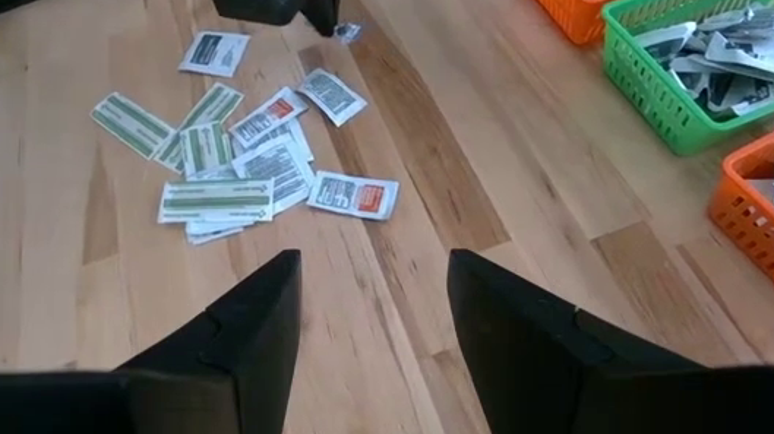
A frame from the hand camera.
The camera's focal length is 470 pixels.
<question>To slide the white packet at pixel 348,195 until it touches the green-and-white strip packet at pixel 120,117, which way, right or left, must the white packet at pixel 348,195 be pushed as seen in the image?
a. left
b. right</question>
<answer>a. left</answer>
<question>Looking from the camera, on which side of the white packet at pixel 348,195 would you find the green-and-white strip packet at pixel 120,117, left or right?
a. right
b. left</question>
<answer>b. left</answer>
